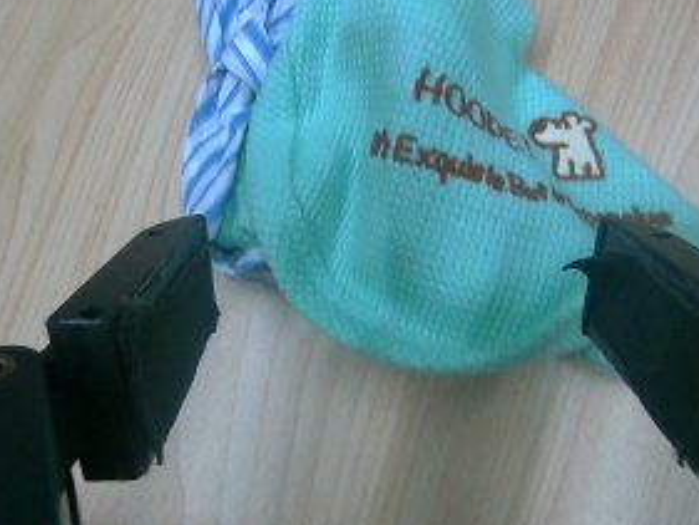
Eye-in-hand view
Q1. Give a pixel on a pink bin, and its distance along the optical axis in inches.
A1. No pink bin in view, so I can't say.

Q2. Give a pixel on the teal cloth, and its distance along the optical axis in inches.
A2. [419, 210], 5.4 in

